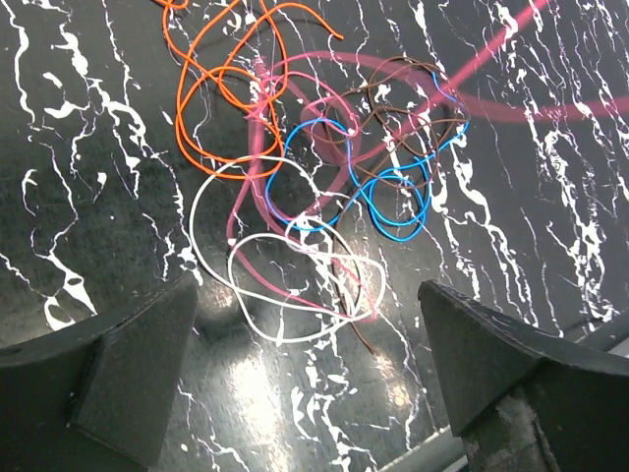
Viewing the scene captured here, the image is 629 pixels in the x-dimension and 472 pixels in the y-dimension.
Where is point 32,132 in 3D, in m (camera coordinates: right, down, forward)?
(-0.171, -0.065, 0.229)

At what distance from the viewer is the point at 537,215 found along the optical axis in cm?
39.2

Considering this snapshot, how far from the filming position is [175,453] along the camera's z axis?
0.765 ft

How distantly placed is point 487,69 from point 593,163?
0.176 m

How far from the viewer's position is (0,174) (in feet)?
0.721

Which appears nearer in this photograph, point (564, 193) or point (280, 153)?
point (280, 153)

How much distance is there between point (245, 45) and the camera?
0.292m

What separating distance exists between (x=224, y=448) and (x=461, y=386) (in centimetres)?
19.1

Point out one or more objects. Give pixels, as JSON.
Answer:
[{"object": "white cable", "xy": [201, 187]}]

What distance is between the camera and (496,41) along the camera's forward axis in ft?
1.339

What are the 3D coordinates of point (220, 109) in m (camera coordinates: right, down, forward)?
(-0.069, -0.094, 0.277)

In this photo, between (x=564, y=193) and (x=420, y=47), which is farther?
(x=564, y=193)

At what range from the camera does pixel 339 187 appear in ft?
1.003

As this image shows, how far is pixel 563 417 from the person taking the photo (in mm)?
67

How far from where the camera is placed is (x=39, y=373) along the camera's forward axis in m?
0.062

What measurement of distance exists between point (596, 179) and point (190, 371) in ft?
1.565

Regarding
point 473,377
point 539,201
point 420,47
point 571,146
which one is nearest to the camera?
point 473,377

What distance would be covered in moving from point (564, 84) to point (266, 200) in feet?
1.303
